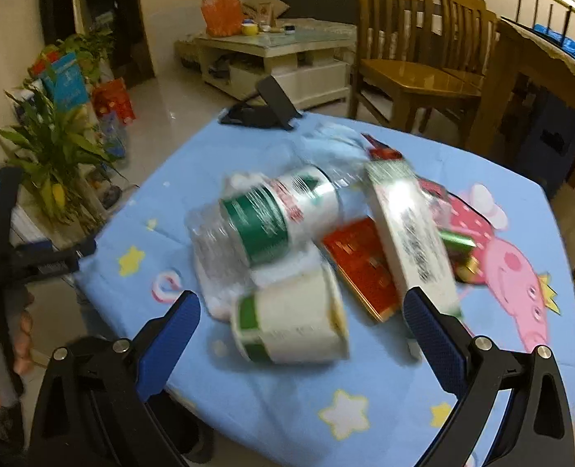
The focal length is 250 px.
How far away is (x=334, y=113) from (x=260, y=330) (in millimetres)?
1454

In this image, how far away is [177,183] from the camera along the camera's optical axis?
335 millimetres

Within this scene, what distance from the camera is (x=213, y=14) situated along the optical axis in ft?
4.100

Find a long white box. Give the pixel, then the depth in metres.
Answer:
(408, 234), 0.187 metres

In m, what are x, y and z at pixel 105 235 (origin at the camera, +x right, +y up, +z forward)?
(-0.256, -0.006, 0.289)

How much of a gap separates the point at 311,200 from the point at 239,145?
212 mm

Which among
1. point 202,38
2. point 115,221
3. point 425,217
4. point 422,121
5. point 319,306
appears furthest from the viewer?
point 202,38

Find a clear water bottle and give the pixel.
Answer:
(269, 222)

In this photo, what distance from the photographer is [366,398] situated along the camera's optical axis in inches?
6.29

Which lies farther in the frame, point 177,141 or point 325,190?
point 177,141

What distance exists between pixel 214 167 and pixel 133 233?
0.492 ft

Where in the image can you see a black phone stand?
(264, 111)

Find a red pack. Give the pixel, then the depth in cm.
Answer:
(363, 267), 22.0 cm

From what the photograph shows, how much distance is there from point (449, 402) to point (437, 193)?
8.93 inches

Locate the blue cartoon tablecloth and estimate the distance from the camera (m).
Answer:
[256, 399], 0.168 m

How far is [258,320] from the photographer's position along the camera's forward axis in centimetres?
16.6

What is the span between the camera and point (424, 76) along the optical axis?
2.417ft

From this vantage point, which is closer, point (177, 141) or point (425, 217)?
point (425, 217)

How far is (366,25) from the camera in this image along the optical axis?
0.741 metres

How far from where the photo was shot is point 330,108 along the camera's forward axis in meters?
1.408

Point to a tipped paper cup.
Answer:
(293, 325)

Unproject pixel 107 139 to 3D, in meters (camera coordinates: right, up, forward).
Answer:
(-0.992, 0.491, 1.048)

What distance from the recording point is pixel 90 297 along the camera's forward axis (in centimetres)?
23.4
